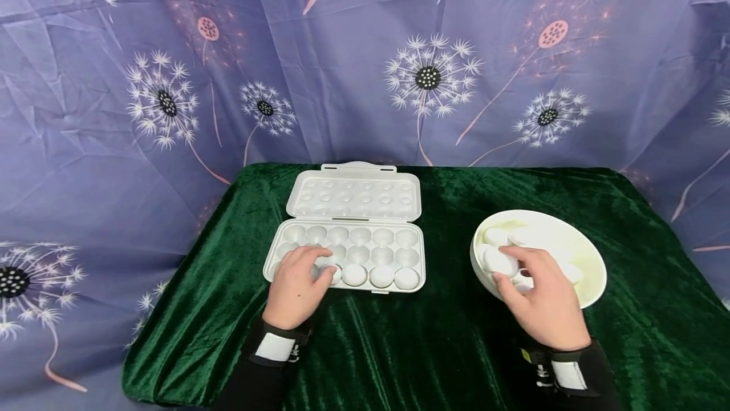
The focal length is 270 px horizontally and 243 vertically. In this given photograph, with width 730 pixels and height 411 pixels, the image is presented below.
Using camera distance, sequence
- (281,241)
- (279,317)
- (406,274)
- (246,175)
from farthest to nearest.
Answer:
(246,175)
(281,241)
(406,274)
(279,317)

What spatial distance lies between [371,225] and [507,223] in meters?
0.269

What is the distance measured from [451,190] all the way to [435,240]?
165 mm

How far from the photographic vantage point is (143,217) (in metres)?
0.437

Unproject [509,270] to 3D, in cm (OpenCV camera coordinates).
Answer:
(21.2, 10.4, 38.9)

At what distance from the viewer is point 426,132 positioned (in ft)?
2.053

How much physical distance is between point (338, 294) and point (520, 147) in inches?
21.55

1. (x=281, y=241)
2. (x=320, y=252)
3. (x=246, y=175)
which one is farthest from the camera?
(x=246, y=175)

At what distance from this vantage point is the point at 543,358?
13.39 inches

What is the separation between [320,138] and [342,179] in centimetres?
12.4

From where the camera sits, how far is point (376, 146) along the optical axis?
0.680 metres

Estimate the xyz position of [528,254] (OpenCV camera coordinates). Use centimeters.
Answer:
(22.0, 7.2, 35.7)

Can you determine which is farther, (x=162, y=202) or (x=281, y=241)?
(x=281, y=241)

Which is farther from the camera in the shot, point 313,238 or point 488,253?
point 313,238

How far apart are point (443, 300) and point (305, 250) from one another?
27.1cm

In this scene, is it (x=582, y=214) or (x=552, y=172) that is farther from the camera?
(x=552, y=172)

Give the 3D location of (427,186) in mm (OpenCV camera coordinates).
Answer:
(165, -51, 680)

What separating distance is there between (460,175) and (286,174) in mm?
460

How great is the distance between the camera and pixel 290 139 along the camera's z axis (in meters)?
0.691

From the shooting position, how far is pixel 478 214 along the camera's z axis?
0.615 meters

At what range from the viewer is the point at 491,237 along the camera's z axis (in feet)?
1.710

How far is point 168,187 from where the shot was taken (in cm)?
48.5

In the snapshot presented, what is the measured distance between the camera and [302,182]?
677 mm
